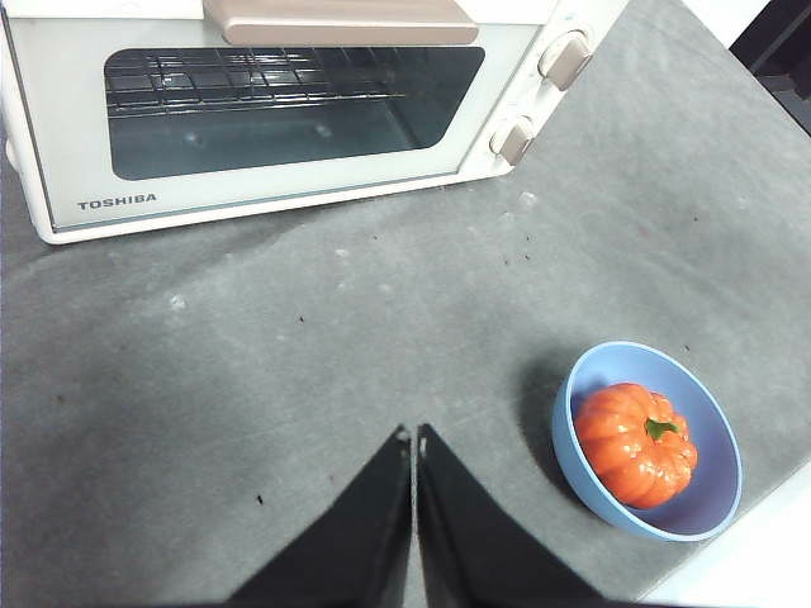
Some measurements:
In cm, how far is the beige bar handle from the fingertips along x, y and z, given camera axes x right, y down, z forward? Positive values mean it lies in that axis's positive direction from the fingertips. [-6.9, -14.6, 11.5]
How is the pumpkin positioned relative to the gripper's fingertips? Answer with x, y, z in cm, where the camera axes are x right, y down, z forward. [14.3, 6.5, 24.6]
